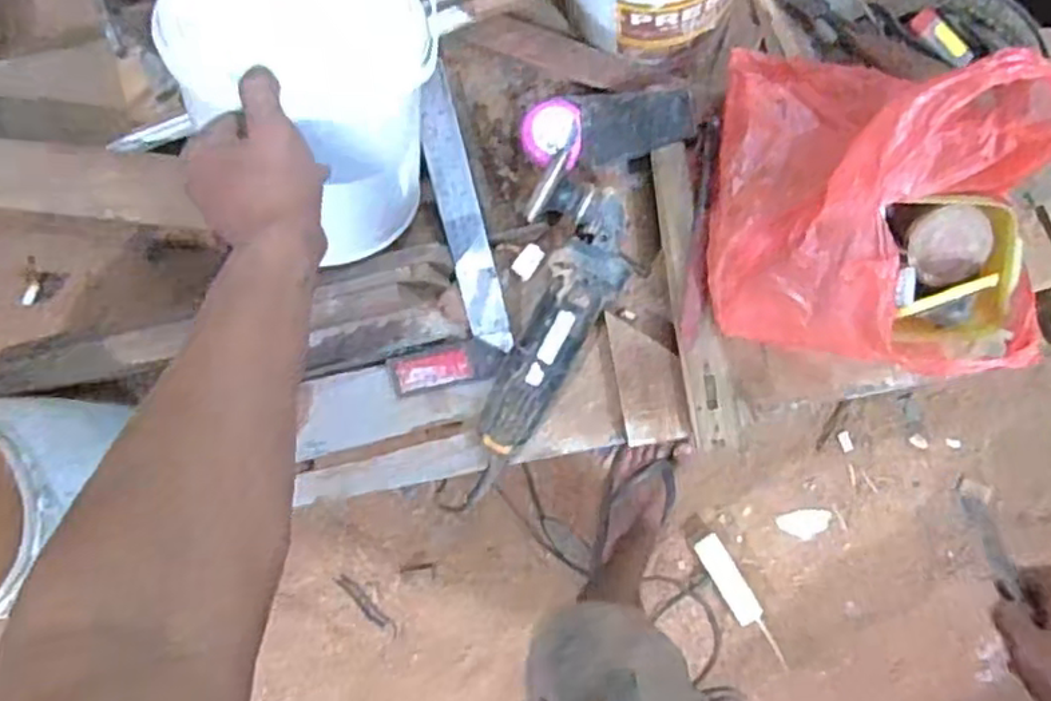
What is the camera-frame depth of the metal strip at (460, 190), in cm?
75.4
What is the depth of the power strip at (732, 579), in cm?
129.9
